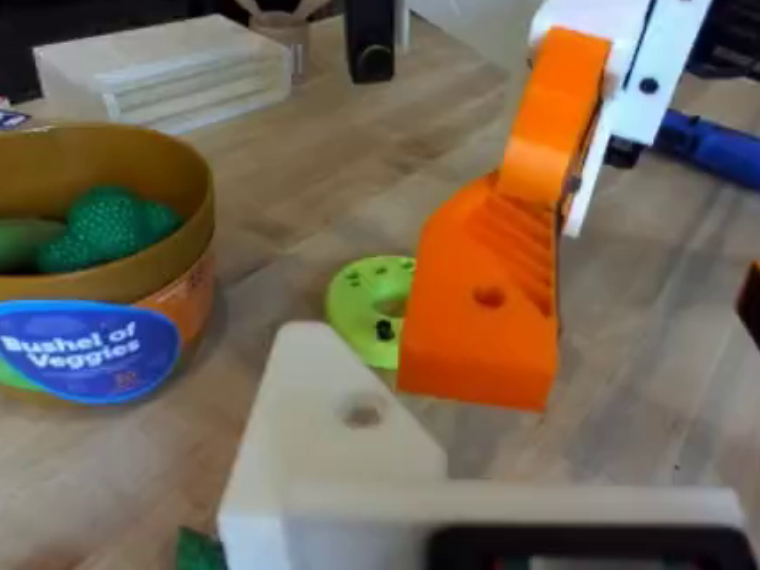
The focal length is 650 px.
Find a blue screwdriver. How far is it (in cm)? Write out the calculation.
Pixel: (737, 155)
Opposite edges: (738, 181), (754, 136)
Span in the image = √((754 - 738)² + (181 - 136)²) = 48 px
Actual span ≈ 4.4 cm
Depth = focal length × actual span / span in the image = 650 × 4.4 / 48 = 59.6 cm
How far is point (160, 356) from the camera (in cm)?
32.8
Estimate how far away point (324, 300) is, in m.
0.42
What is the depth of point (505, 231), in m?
0.17
